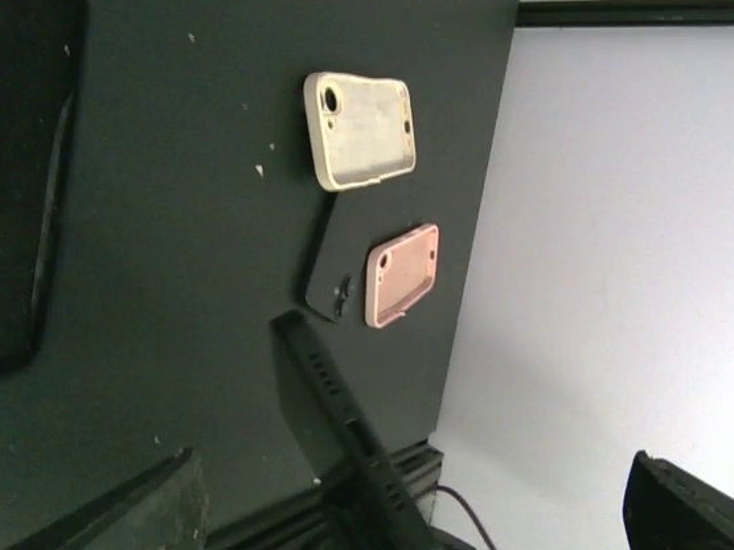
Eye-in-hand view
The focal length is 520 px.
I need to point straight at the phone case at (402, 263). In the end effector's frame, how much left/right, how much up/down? Left 0.015 m, down 0.118 m.
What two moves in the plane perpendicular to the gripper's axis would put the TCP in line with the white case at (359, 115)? Left 0.045 m, up 0.031 m.
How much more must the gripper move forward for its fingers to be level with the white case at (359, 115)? 0.341 m.
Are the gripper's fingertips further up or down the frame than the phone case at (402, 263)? Down.
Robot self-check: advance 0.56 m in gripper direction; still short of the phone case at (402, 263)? No.
